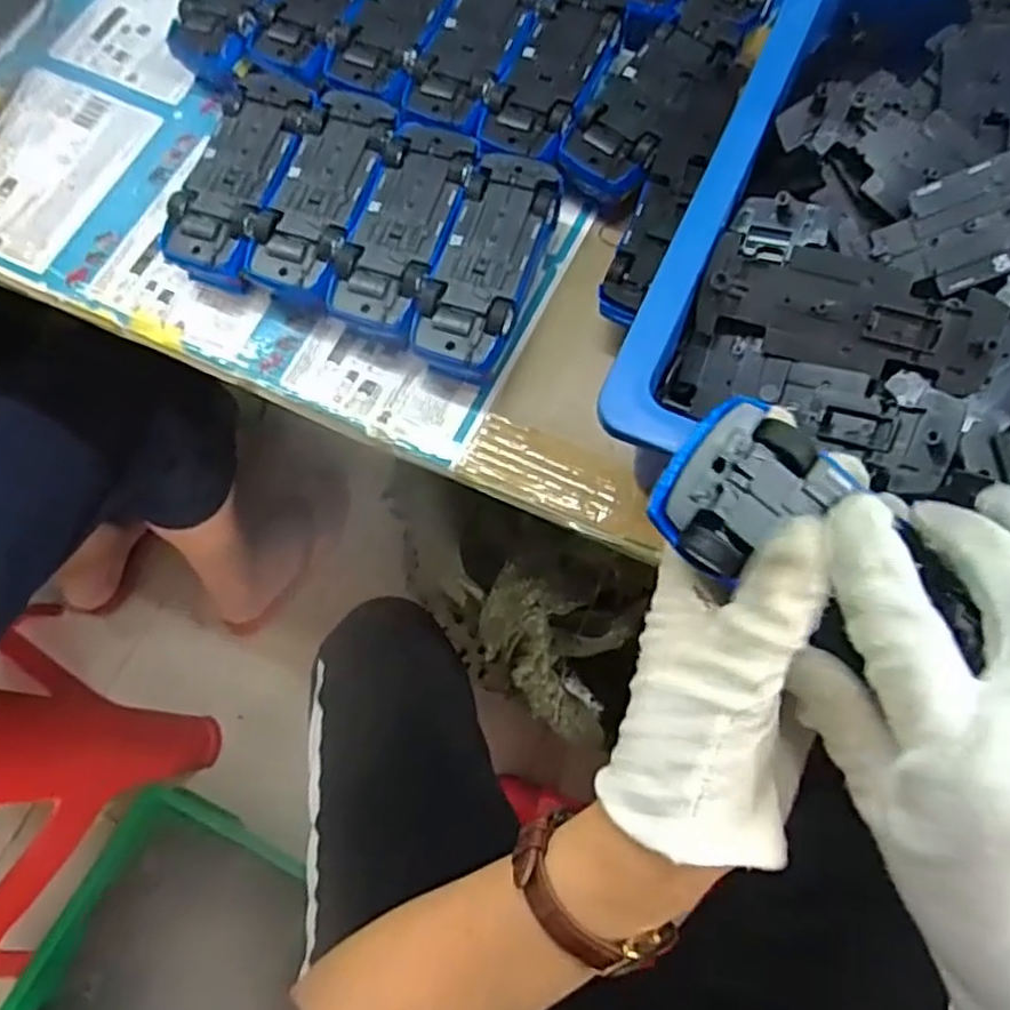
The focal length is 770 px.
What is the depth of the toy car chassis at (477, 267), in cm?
44.0
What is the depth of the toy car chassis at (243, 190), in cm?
46.4
